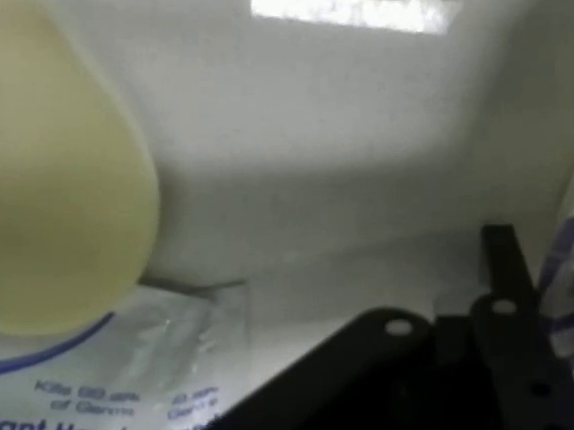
**Question:** How far back from the lens is the spot at pixel (308,243)?
**Answer:** 0.152 meters

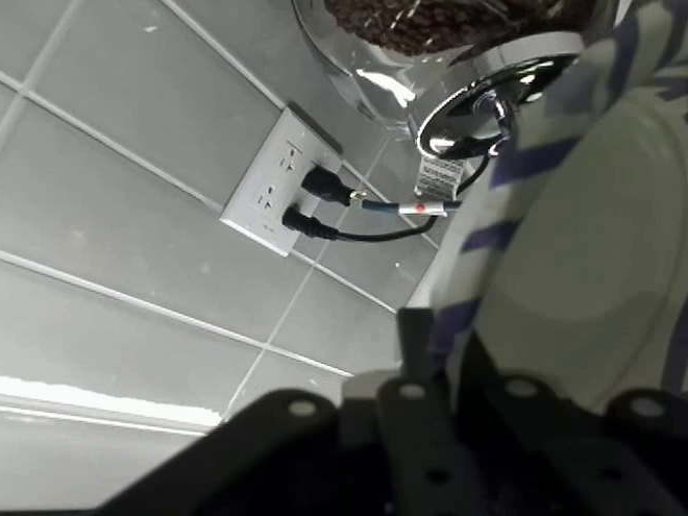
**Question:** How far back from the lens is the bowl at (647,206)?
**Answer:** 0.178 meters

